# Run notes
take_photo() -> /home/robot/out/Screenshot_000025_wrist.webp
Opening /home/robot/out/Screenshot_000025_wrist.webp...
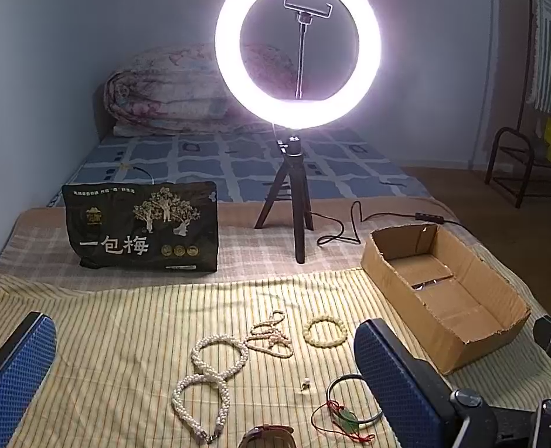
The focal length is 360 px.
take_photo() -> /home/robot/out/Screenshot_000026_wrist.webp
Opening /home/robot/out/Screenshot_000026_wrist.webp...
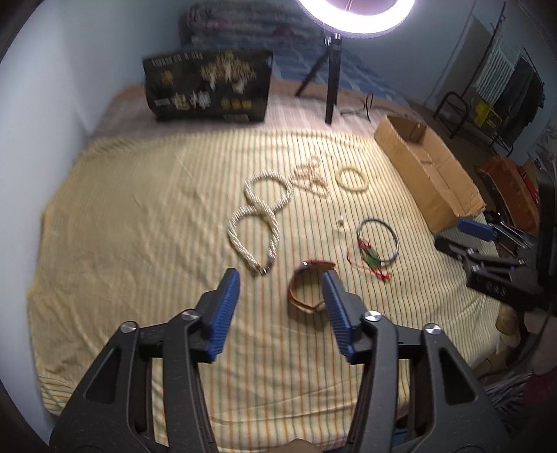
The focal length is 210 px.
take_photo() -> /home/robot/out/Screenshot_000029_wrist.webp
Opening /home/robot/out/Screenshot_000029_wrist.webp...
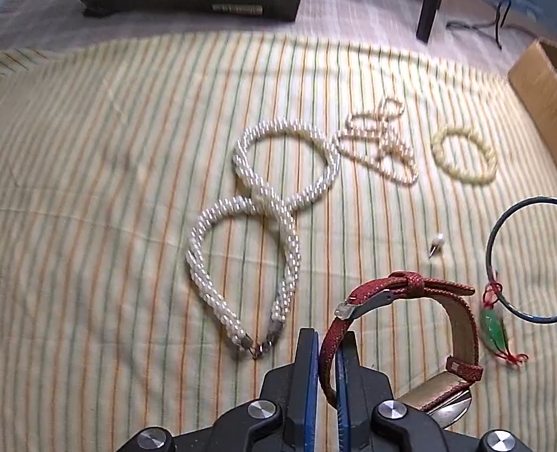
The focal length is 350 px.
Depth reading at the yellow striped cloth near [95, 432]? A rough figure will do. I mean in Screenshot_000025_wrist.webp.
The depth is 12 inches.
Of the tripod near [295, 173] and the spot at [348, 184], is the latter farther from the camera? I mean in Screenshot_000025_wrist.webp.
yes
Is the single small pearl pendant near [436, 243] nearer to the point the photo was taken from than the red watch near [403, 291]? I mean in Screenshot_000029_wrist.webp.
no
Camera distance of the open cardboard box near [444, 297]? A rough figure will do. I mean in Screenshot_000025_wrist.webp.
Looks like 21 inches.
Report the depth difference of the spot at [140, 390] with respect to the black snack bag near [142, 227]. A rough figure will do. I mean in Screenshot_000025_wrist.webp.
Close to -6 inches.
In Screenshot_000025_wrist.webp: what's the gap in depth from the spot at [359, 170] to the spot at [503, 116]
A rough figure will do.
Something like 39 inches.
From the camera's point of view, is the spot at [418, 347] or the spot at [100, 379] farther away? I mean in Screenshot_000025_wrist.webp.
It's the spot at [418, 347].
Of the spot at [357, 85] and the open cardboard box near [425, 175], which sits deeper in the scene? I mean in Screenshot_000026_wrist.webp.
That's the spot at [357, 85].
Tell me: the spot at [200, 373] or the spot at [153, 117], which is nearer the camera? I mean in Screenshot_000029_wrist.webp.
The spot at [200, 373] is closest.
